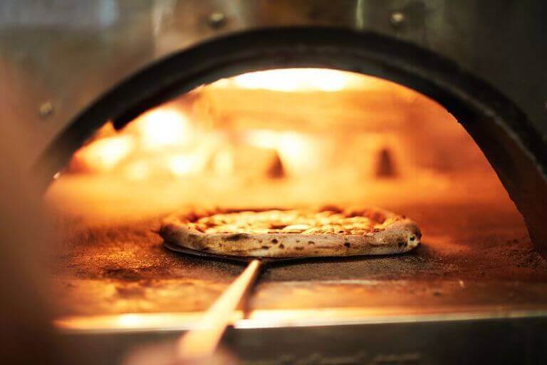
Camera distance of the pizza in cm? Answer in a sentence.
I'd say 97.6 centimetres.
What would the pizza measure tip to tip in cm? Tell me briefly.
around 30.0 centimetres
